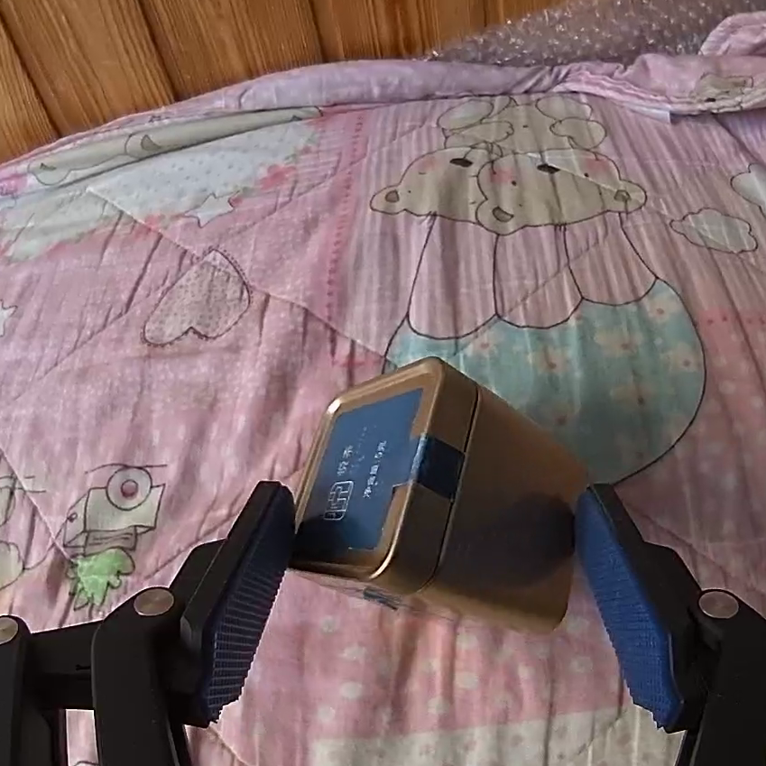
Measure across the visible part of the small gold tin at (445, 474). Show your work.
Physical span: about 4.7 cm
Edges: (422, 608), (463, 376)
Span in the image = sqrt((463 - 422)^2 + (608 - 376)^2) = 236 px
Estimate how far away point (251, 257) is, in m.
0.23
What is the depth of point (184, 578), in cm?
7.8
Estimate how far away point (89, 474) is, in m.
0.17
